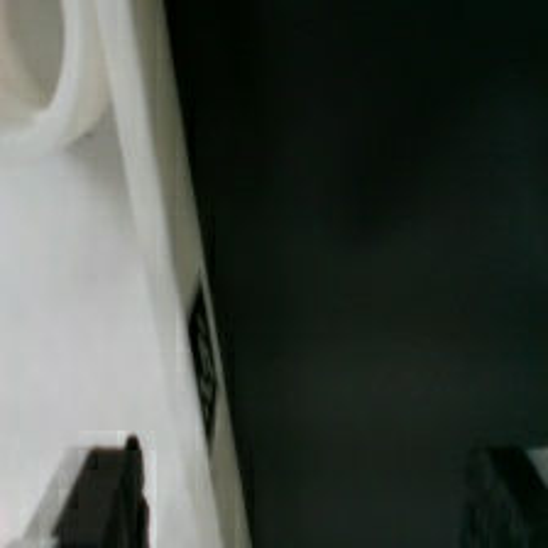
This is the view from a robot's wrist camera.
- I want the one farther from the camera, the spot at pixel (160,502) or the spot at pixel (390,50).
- The spot at pixel (160,502)
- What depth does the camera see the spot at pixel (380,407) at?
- 12.7 cm
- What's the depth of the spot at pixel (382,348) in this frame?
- 12.3 cm
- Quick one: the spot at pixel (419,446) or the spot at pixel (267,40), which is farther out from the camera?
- The spot at pixel (419,446)
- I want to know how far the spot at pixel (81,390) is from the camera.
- 11.8 cm
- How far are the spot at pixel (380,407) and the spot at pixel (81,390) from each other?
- 9.4 cm
